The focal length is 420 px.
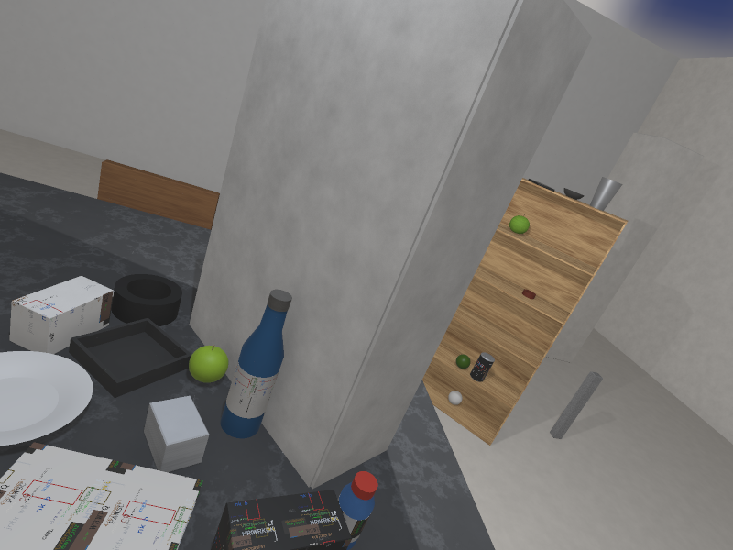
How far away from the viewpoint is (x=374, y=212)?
495mm

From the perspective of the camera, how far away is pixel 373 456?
68.7cm

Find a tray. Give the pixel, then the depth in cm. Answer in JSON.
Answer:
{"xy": [129, 356], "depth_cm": 69.3}

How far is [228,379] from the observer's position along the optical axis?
28.78 inches

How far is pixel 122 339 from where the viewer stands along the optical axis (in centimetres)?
72.1

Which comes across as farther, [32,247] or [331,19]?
[32,247]

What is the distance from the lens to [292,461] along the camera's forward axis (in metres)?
0.617

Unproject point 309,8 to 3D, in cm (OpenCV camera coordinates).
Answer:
(-7.6, -35.1, 56.0)

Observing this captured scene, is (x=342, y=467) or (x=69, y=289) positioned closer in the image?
(x=342, y=467)

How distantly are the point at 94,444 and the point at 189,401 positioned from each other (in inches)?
4.64

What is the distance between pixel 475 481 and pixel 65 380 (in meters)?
1.520

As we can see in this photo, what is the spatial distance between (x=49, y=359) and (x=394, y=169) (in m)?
0.561

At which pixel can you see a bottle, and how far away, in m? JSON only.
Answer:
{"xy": [257, 370], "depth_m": 0.581}

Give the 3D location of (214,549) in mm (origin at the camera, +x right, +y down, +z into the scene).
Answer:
(-163, 296, 458)

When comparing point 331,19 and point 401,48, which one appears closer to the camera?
point 401,48

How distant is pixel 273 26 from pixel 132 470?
0.619 m

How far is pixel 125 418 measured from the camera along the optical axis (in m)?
0.589

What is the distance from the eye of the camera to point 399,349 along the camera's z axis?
1.819 feet

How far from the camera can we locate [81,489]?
0.464 meters
